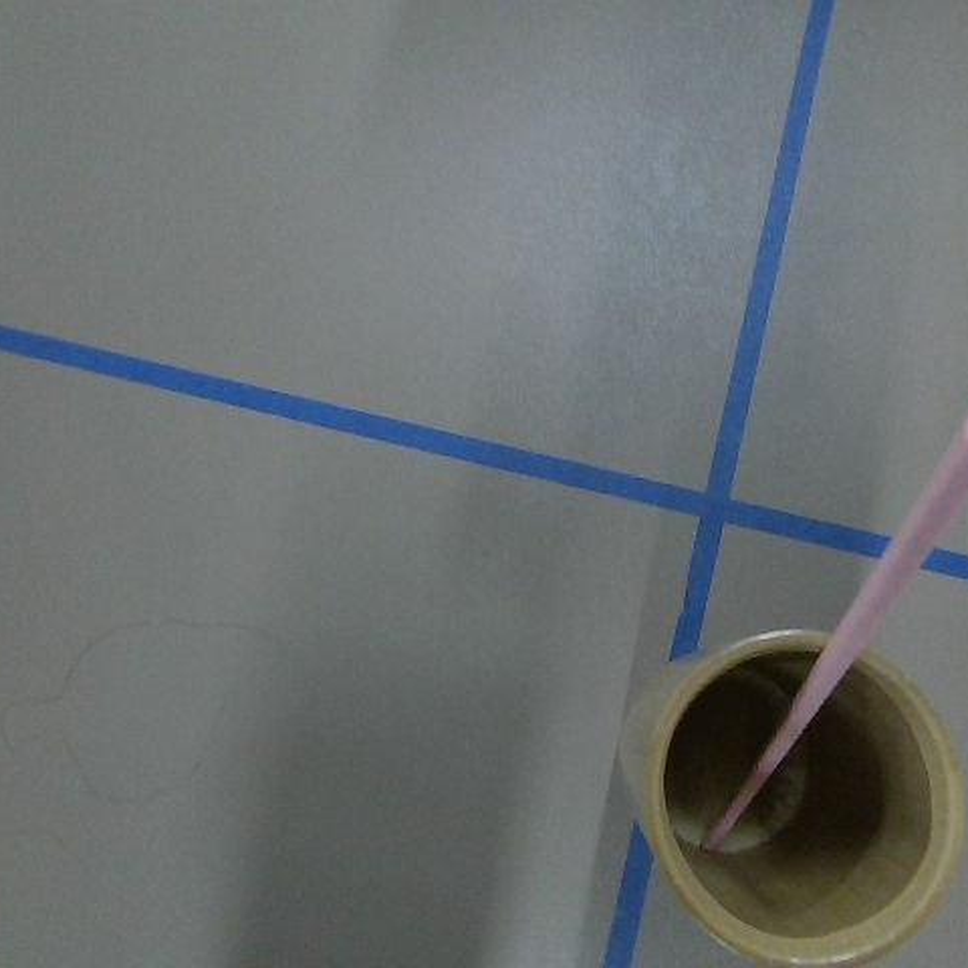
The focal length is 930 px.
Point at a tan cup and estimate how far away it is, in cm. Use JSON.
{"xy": [839, 862], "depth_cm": 28.3}
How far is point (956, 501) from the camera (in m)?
0.188
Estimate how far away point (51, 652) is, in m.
0.359
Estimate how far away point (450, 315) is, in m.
0.392
